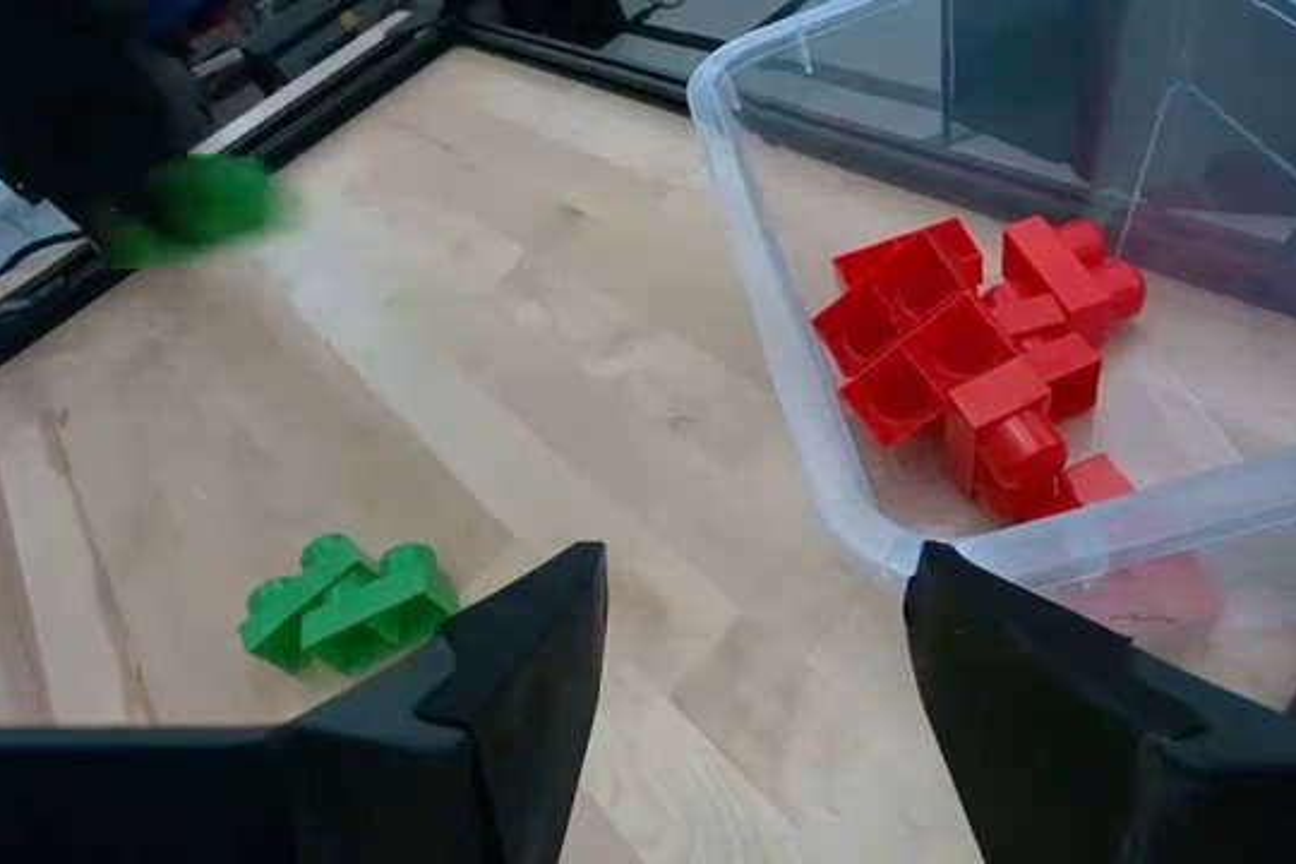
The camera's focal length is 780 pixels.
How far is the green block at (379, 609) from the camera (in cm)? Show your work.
Actual size: about 6.8 cm
Endpoints: (303, 650), (442, 576)
Size in the image = sqrt((442 - 303)^2 + (650 - 576)^2) = 157 px
Depth = focal length * actual size / size in the image = 780 * 6.8 / 157 = 33.8 cm
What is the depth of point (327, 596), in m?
0.36
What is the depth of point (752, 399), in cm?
39.6
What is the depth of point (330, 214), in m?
0.65
